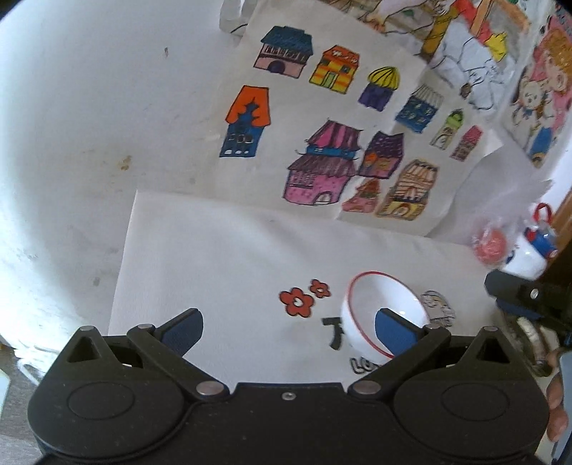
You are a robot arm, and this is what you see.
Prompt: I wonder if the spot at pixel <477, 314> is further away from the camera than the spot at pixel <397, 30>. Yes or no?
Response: Yes

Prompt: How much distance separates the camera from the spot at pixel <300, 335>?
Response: 20.3 centimetres

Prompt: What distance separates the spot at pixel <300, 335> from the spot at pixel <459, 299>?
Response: 26.3 centimetres

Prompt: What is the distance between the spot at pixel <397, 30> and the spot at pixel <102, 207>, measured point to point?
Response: 37.8 centimetres

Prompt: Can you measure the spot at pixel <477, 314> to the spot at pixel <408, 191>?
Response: 20.8 centimetres

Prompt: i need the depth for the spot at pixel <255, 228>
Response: 27.5 centimetres

